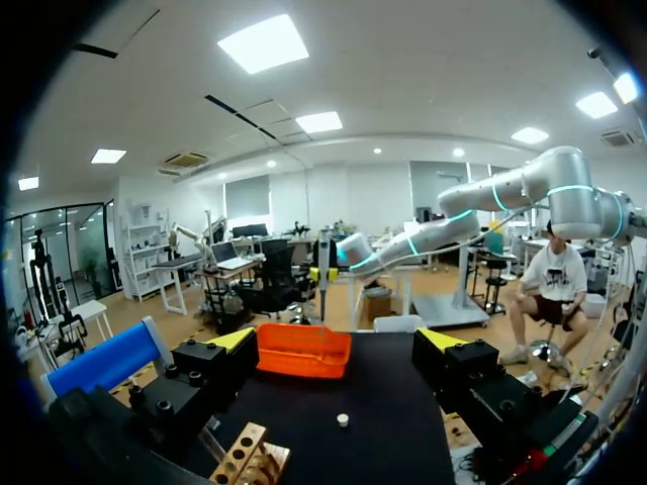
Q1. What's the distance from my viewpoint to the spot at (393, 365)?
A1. around 0.54 m

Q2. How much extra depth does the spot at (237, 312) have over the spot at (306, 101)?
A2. around 0.34 m

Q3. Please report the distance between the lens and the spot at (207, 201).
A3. around 5.42 m

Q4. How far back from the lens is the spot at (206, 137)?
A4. around 2.54 m

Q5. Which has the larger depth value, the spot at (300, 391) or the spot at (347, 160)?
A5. the spot at (347, 160)

